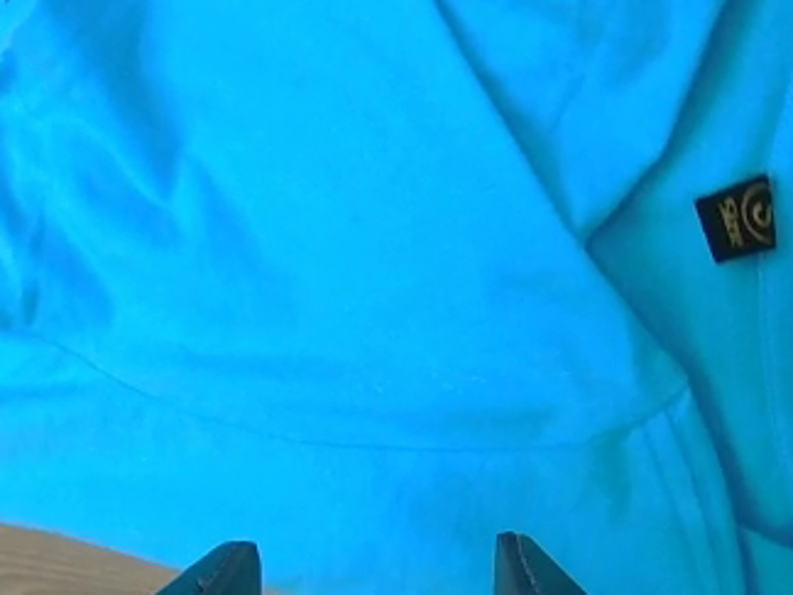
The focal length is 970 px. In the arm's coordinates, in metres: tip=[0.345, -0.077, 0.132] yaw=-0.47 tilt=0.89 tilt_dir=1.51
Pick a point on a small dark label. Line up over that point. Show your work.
Small dark label: pixel (737, 214)
Spot straight below the gripper: (570, 481)
Offset right in the image ≈ 0.039 m
Offset up in the image ≈ 0.062 m
Image right, in the arm's axes = (cos(yaw), sin(yaw)) = (cos(-0.47), sin(-0.47)) = (0.892, -0.453)
Image up, in the arm's axes = (-sin(yaw), cos(yaw)) = (0.453, 0.892)
Move = offset right × image right + offset up × image up = 0.039 × (0.892, -0.453) + 0.062 × (0.453, 0.892) = (0.063, 0.038) m
Target = tip + move = (0.345, -0.077) + (0.063, 0.038) = (0.408, -0.039) m
Distance to move = √(0.063² + 0.038²) = 0.074 m
Lined up before moving (within 0.02 m)? 0.074 ≥ 0.02, so no
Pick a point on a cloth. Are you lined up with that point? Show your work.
Cloth: pixel (155, 202)
Spot straight below the gripper: (570, 481)
Offset right in the image ≈ -0.121 m
Offset up in the image ≈ 0.077 m
Image right, in the arm's axes = (cos(yaw), sin(yaw)) = (cos(-0.47), sin(-0.47)) = (0.892, -0.453)
Image up, in the arm's axes = (-sin(yaw), cos(yaw)) = (0.453, 0.892)
Move = offset right × image right + offset up × image up = -0.121 × (0.892, -0.453) + 0.077 × (0.453, 0.892) = (-0.073, 0.123) m
Target = tip + move = (0.345, -0.077) + (-0.073, 0.123) = (0.272, 0.046) m
Distance to move = √((-0.073)² + 0.123²) = 0.143 m
Lined up (within 0.02 m)? 0.143 ≥ 0.02, so no
